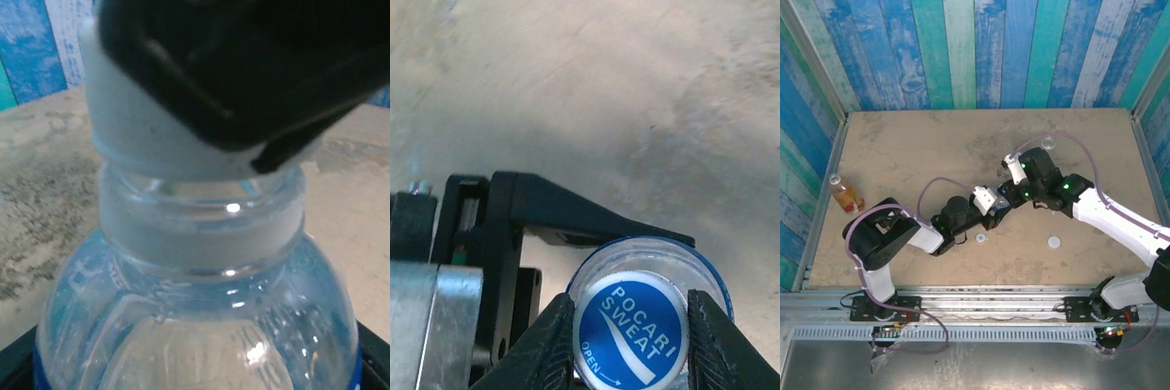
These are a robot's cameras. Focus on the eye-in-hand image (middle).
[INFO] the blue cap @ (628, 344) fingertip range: 1.4 centimeters
